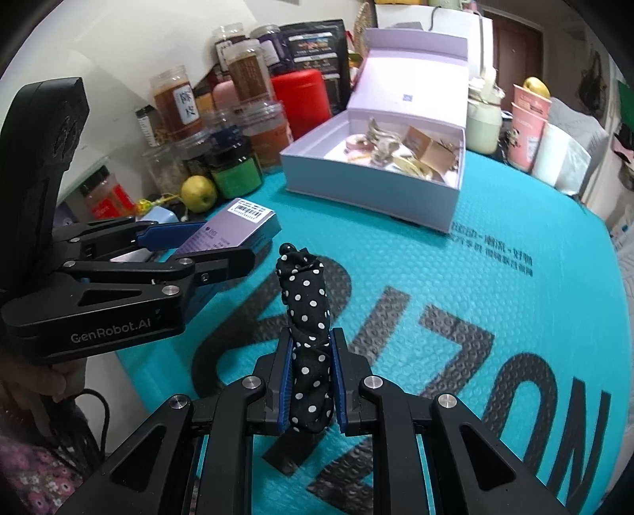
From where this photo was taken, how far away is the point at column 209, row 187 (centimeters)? 31.8 cm
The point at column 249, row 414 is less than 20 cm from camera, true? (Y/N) Y
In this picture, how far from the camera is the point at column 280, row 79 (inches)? 12.1 in
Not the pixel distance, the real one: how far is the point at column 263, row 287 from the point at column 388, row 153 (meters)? 0.245 m
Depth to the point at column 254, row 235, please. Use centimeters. 14.6 cm
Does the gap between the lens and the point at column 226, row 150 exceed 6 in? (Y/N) Y
